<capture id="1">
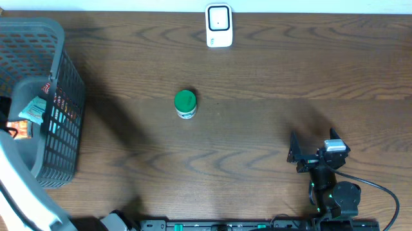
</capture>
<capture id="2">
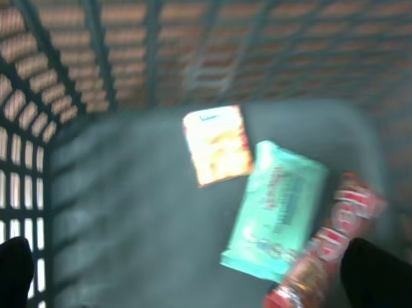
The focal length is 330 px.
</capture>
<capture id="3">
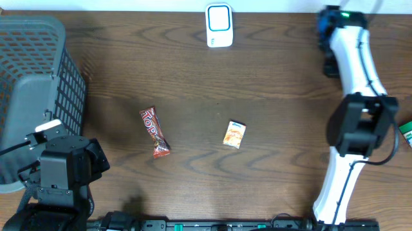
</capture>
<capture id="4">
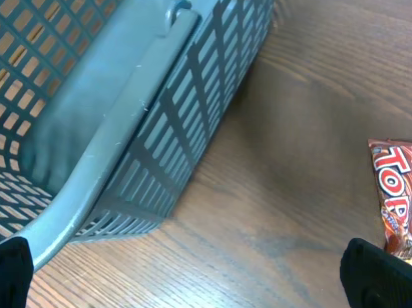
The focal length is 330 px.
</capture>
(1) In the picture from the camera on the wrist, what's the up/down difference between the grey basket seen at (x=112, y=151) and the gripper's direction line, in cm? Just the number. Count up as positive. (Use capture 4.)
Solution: 0.6
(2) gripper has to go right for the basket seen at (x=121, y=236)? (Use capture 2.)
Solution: no
